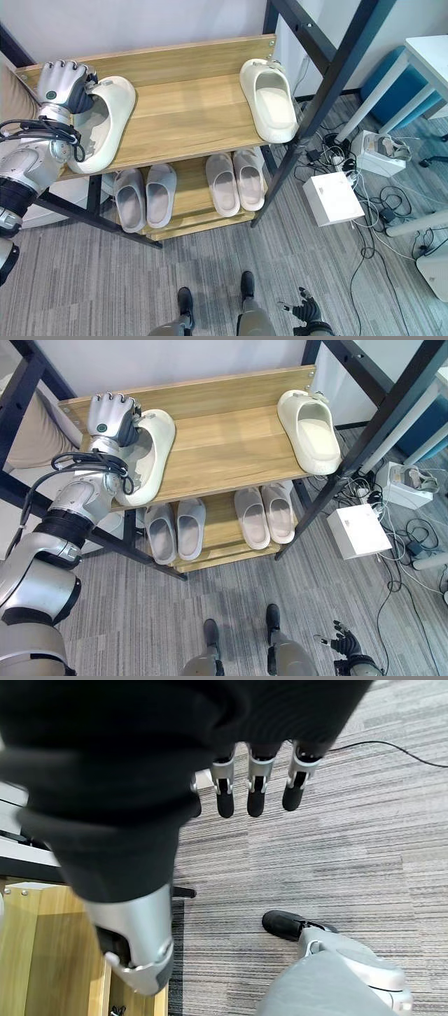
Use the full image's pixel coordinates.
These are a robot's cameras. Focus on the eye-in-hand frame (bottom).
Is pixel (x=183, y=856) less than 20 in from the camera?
nope
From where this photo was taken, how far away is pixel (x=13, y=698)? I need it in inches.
I'd say 1.4 in.
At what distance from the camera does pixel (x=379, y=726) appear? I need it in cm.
Roughly 59.7 cm from the viewpoint.
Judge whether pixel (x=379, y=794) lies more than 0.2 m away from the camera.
yep
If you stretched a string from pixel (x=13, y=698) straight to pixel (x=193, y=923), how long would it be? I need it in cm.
approx 67.6 cm
